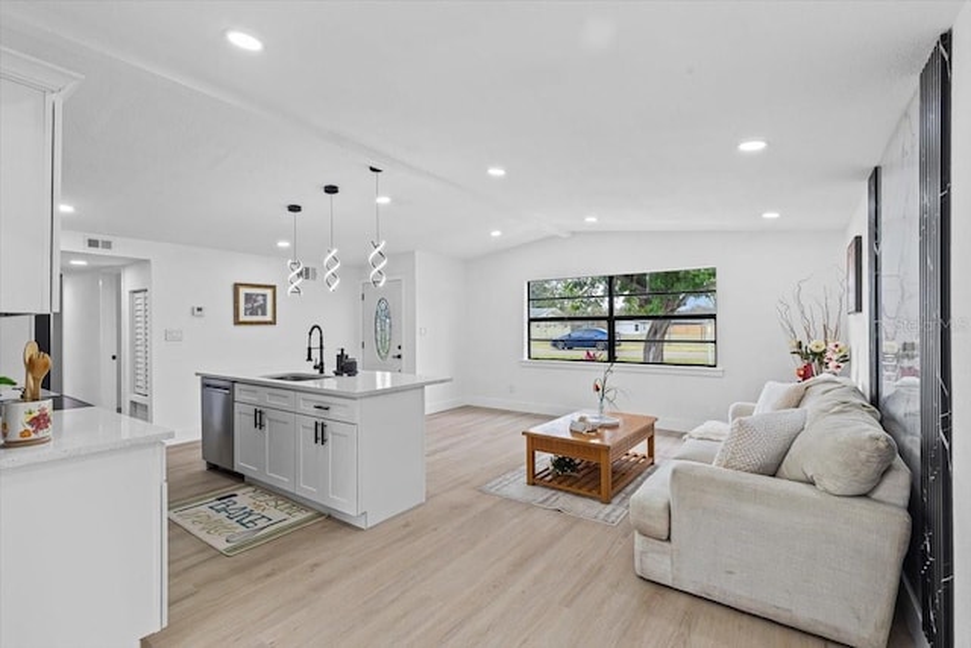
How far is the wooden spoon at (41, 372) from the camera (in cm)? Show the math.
Edge pixels: (39, 350), (39, 400)
Actual size across the view ~ 18.2 cm
Apparent size = 400 - 350 = 50 px
Focal length ~ 490 px
Depth = focal length * actual size / apparent size = 490 * 18.2 / 50 = 178.4 cm
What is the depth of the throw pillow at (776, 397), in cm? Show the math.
Edge pixels: (752, 413), (805, 383)
Actual size across the view ~ 40.1 cm
Apparent size = sqrt((805 - 752)**2 + (413 - 383)**2) = 61 px
Depth = focal length * actual size / apparent size = 490 * 40.1 / 61 = 322.1 cm
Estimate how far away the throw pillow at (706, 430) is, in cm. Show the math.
Edge pixels: (687, 432), (727, 434)
Actual size across the view ~ 29.5 cm
Apparent size = sqrt((727 - 687)**2 + (434 - 432)**2) = 40 px
Depth = focal length * actual size / apparent size = 490 * 29.5 / 40 = 361.4 cm
